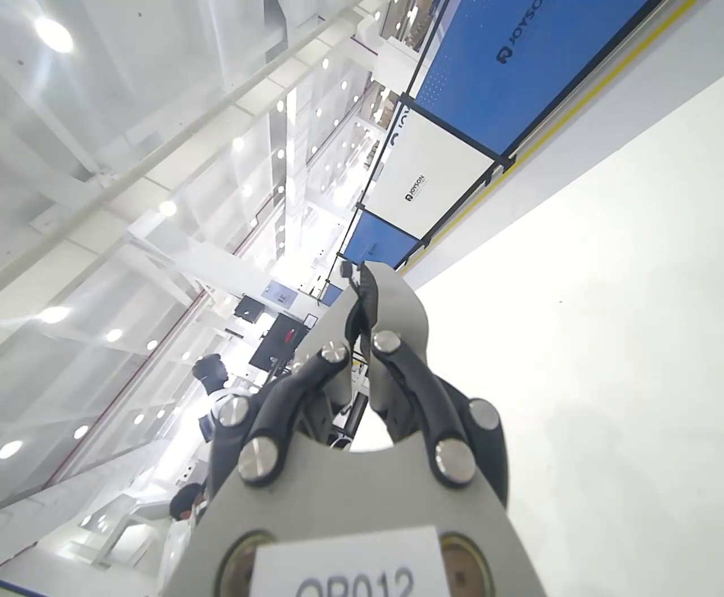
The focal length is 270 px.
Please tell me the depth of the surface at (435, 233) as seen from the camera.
Approx. 127.9 inches
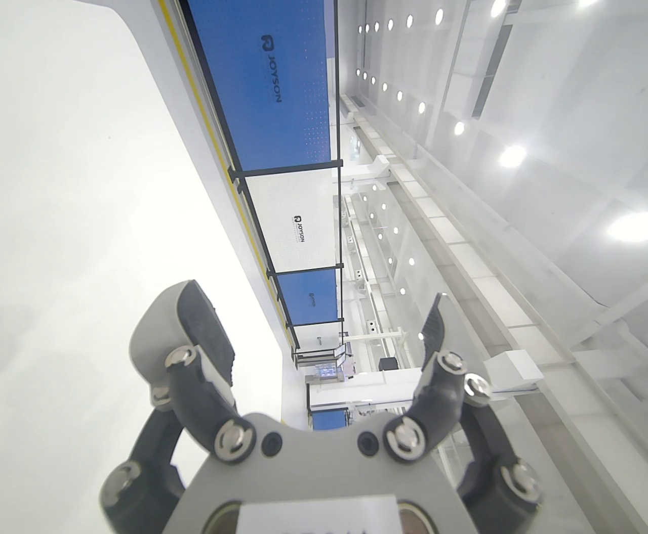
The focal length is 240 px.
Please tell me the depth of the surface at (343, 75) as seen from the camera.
Approx. 308.8 inches
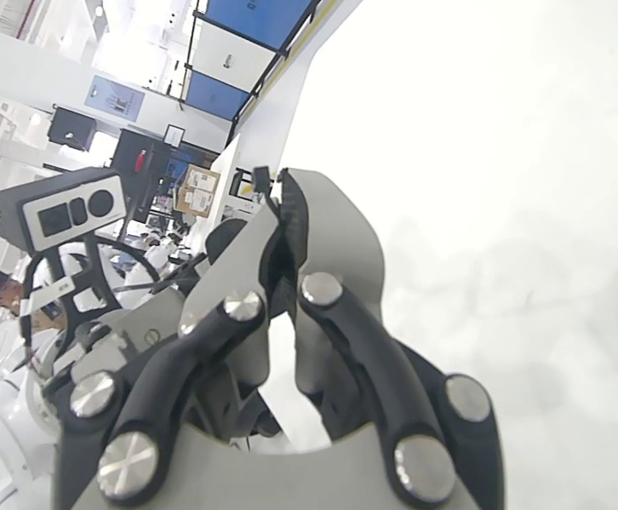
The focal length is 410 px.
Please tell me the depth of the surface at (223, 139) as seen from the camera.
Approx. 211.9 inches
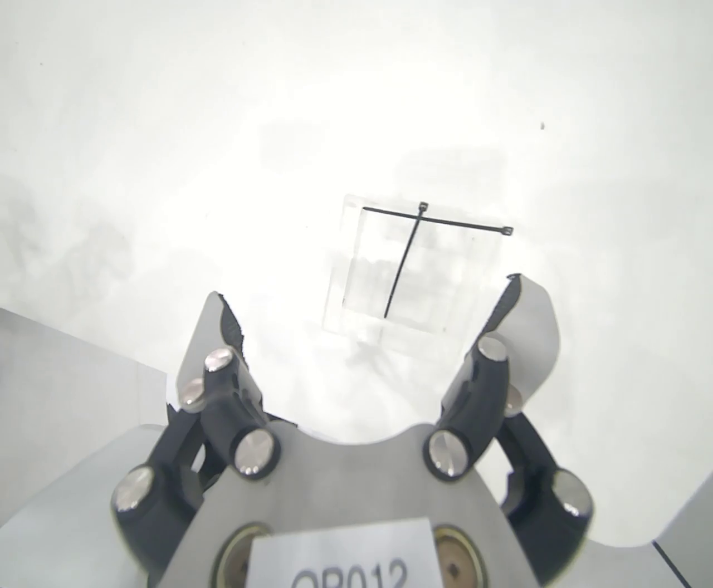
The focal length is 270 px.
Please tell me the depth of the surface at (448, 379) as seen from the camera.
Approx. 7.8 inches
